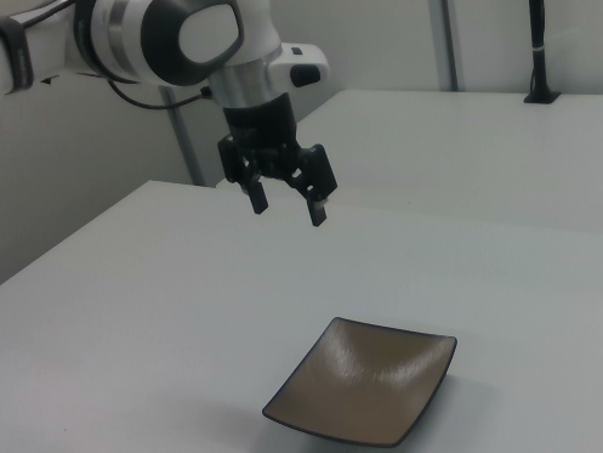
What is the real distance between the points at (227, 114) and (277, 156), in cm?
7.3
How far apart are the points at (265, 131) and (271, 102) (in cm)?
3.7
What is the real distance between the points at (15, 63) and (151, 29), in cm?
12.8
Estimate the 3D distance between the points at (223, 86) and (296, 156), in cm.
11.4
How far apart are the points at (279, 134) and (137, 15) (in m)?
0.21
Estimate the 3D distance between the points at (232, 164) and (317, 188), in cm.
12.7
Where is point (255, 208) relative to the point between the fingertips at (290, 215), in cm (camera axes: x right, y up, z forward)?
-4.5, 1.0, 0.9
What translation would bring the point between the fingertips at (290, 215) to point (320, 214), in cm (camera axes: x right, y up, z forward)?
4.2, 0.0, -4.2
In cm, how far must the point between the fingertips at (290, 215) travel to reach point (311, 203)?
6.0
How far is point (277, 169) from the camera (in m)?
0.85
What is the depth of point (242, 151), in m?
0.87
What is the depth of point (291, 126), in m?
0.83
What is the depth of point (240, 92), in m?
0.77
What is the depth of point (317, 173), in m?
0.83
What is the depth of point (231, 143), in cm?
88.4
